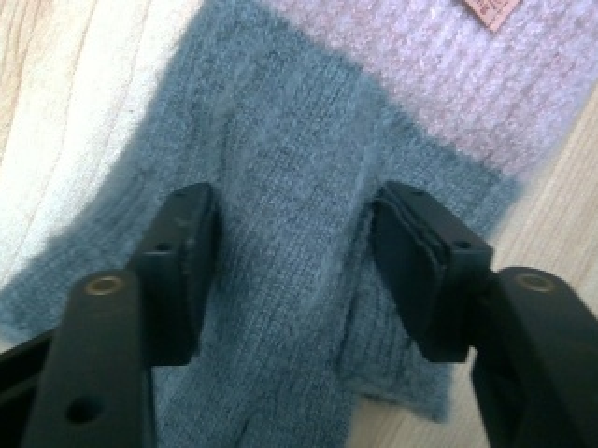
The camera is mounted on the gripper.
[request] What distance separates the spot at pixel (x=311, y=417) from the camera in centimetres? Reply in plain English.
[reply] It's roughly 9.7 cm from the lens.
[request] Give me the depth of the spot at pixel (x=533, y=195). Use centimetres. Reply in plain English.
[reply] 12.1 cm from the camera.
[request] For this image, determine the depth of the spot at pixel (x=322, y=32). Use centimetres. Reply in plain English.
[reply] That's 10.5 cm.
[request] I'm checking: the spot at pixel (x=38, y=88) further than 8.7 cm from the camera? Reply YES or NO.
[reply] YES
[request] Estimate how far from the lens the spot at pixel (x=458, y=267) is. Use centimetres. Reply in plain English.
[reply] It's roughly 7.4 cm from the lens.
[request] Depth to the spot at pixel (x=221, y=379), please. Use centimetres. Reply in plain English.
[reply] It's 9.3 cm away.
